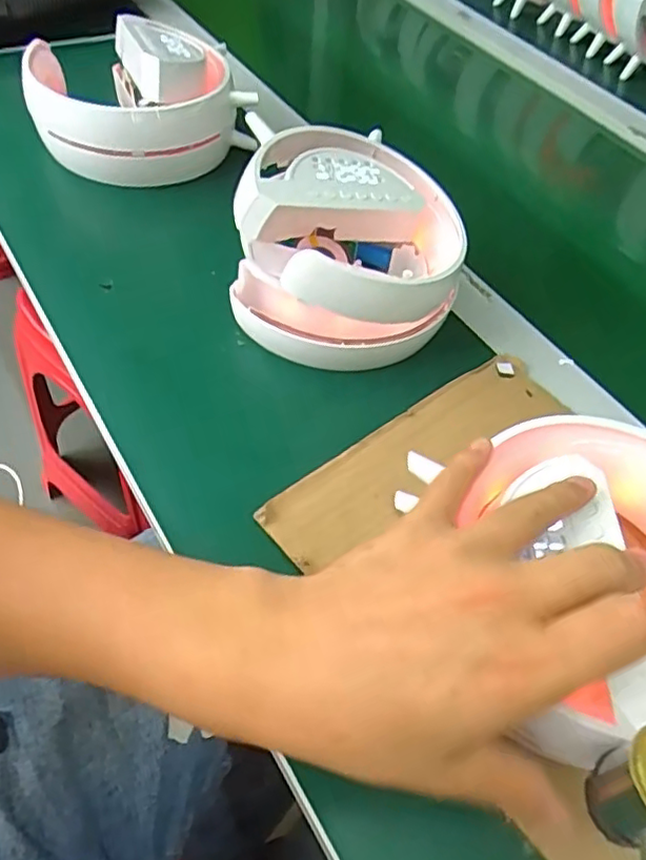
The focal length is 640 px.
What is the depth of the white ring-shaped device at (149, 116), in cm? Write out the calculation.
Edge pixels: (23, 98), (259, 98)
Physical size ≈ 19.4 cm
Size in pixels = 259 − 23 = 236 px
Depth = focal length × physical size ÷ size in pixels = 640 × 19.4 ÷ 236 = 52.6 cm
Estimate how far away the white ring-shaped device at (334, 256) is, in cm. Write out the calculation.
Edge pixels: (347, 130), (347, 371)
Physical size ≈ 15.9 cm
Size in pixels = 371 − 130 = 241 px
Depth = focal length × physical size ÷ size in pixels = 640 × 15.9 ÷ 241 = 42.2 cm
